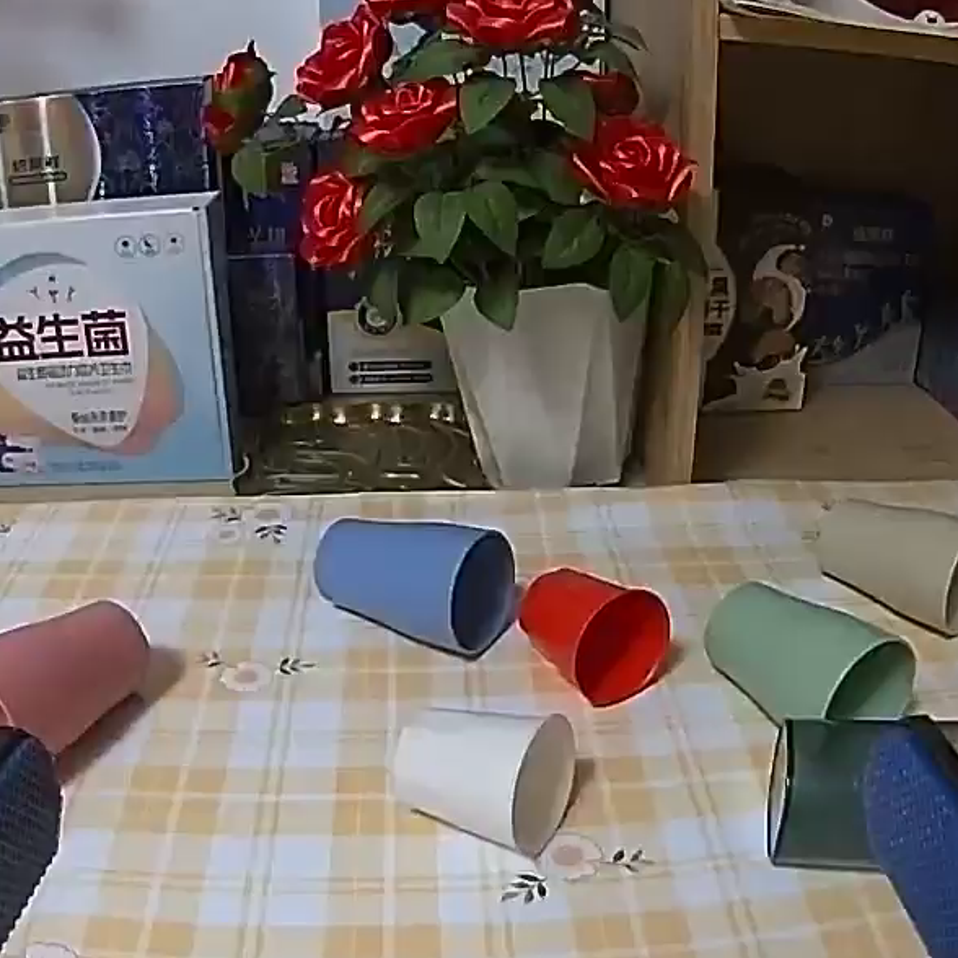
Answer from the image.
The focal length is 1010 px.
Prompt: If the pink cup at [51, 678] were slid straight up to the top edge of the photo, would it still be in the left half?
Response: Yes.

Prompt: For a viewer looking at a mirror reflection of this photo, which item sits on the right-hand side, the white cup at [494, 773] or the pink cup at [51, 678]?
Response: The pink cup.

